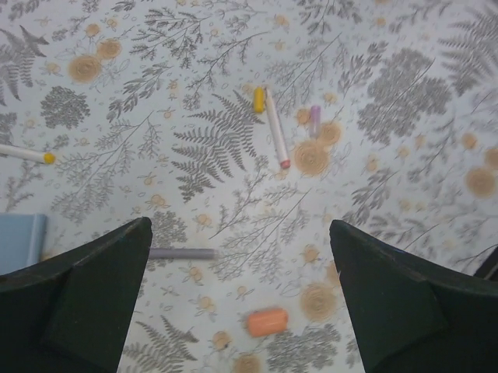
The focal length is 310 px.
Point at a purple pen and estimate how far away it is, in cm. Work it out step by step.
Location: (315, 110)
Edge pixels: (314, 137), (316, 106)
Size in pixels = √((316 - 314)² + (137 - 106)²) = 31 px
Real size ≈ 4.0 cm
Depth = focal length · real size / size in pixels = 310 · 4.0 / 31 = 40.0 cm
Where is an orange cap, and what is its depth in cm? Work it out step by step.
Location: (263, 322)
Edge pixels: (246, 326), (288, 318)
Size in pixels = √((288 - 246)² + (326 - 318)²) = 43 px
Real size ≈ 4.5 cm
Depth = focal length · real size / size in pixels = 310 · 4.5 / 43 = 32.4 cm
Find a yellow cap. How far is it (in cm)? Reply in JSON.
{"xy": [49, 158], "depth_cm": 35.9}
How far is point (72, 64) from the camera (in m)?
0.395
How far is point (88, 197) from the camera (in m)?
0.360
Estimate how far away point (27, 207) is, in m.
0.354
